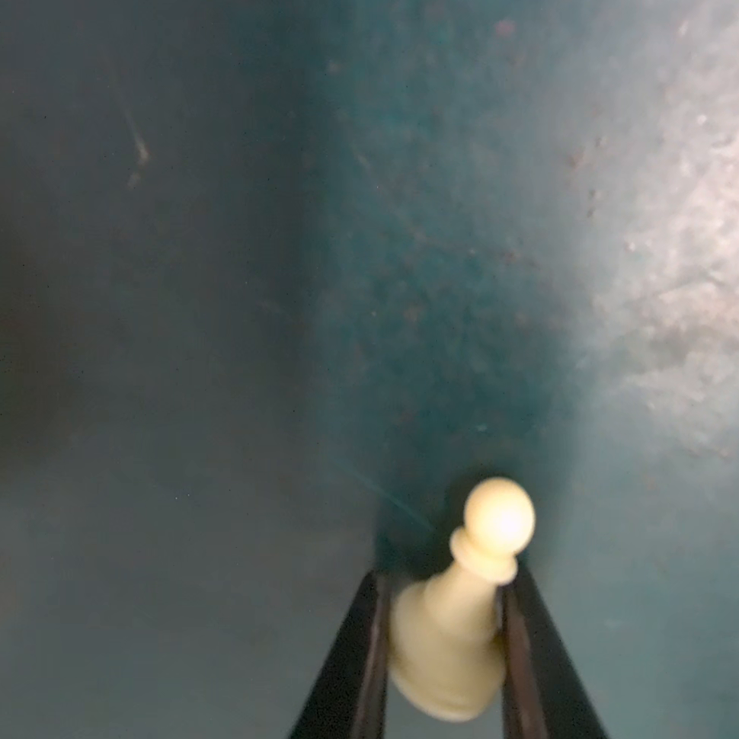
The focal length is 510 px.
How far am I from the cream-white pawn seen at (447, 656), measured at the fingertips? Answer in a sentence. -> That's about 1.0 cm.
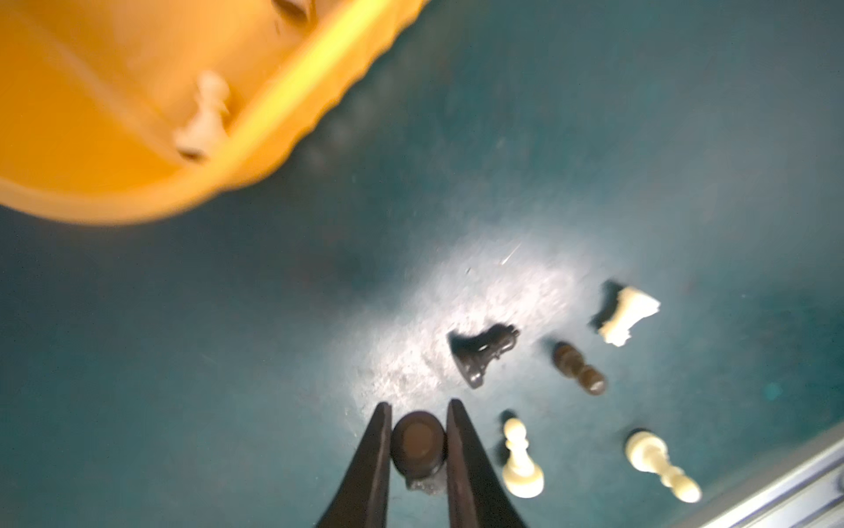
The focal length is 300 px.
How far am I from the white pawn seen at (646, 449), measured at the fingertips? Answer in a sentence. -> That's about 15.9 cm.
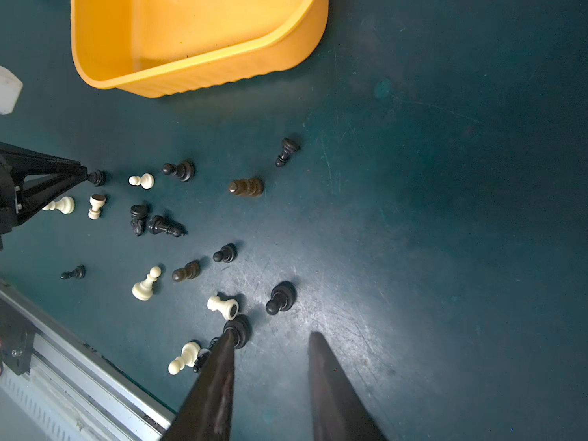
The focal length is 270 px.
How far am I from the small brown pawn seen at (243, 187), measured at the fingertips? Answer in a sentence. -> That's about 14.5 cm.
